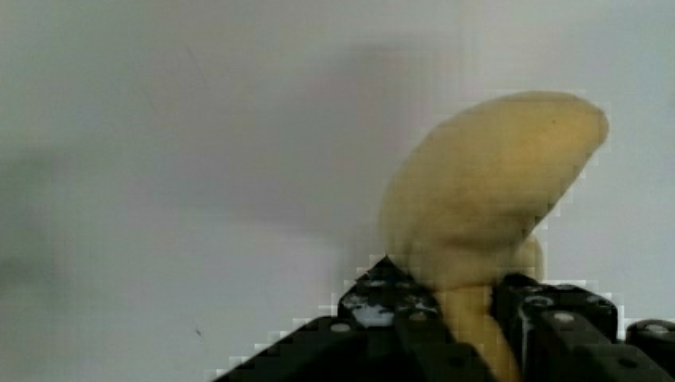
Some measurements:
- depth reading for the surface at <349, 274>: 20.3cm
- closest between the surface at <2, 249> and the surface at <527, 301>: the surface at <527, 301>
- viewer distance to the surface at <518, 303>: 12.8cm
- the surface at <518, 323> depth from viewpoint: 12.5cm
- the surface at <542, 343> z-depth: 11.6cm
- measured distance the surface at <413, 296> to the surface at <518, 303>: 2.8cm
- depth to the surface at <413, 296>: 12.6cm
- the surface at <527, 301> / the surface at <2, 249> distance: 20.2cm
